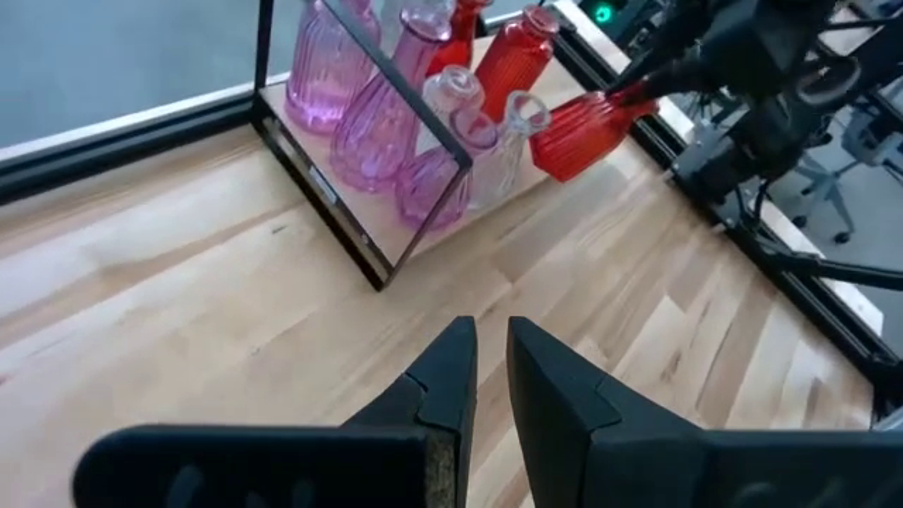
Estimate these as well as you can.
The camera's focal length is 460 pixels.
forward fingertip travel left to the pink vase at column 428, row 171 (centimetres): 24.0
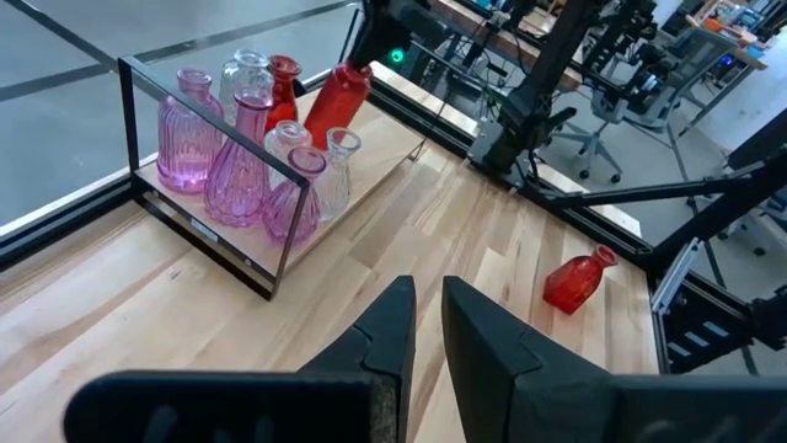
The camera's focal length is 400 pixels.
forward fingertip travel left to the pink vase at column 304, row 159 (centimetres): 27.7
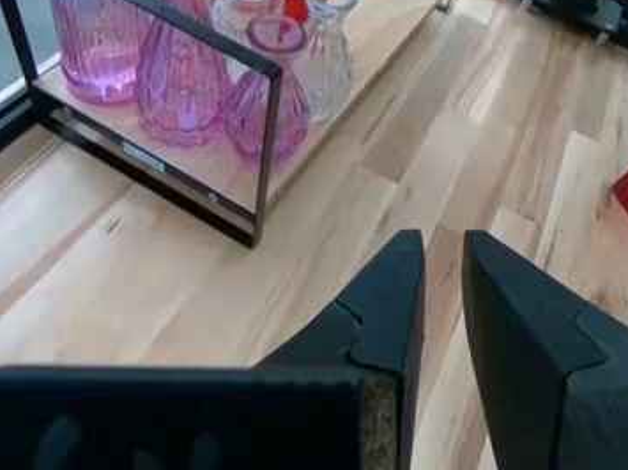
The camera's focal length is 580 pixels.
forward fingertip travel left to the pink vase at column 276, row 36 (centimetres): 25.7
